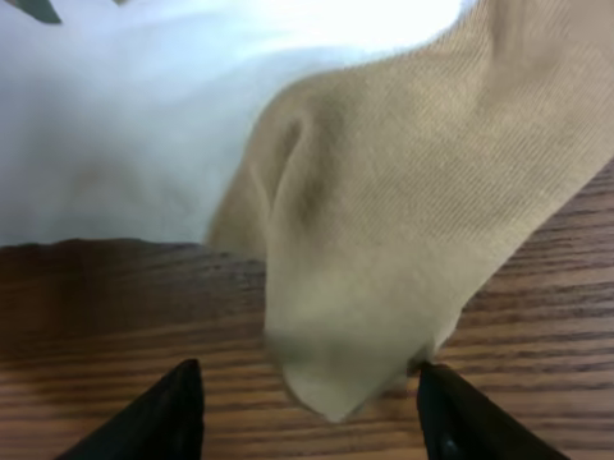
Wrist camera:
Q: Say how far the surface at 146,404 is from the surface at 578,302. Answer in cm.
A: My estimate is 9.1 cm.
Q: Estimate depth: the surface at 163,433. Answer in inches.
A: The camera is 2.7 in from the surface at 163,433.
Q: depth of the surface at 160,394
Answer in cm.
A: 7.4 cm from the camera.
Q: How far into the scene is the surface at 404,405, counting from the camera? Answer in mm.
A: The surface at 404,405 sits about 111 mm away.
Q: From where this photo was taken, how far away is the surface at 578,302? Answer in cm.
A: It's roughly 9.0 cm from the lens.
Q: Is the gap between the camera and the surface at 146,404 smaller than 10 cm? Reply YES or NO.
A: YES
